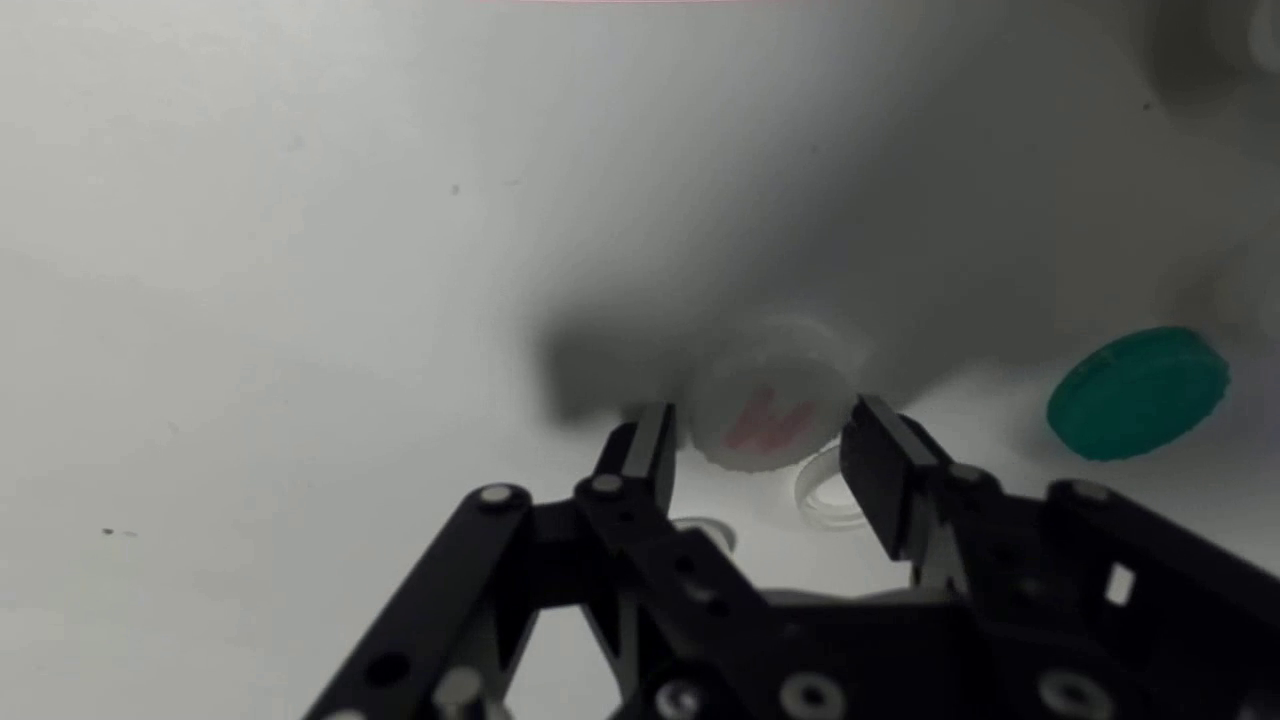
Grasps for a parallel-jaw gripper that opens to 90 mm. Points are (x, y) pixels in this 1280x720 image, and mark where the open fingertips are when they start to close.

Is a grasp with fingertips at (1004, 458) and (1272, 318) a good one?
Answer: Yes

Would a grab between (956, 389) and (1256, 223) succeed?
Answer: No

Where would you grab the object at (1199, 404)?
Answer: [[1022, 461], [1252, 313]]

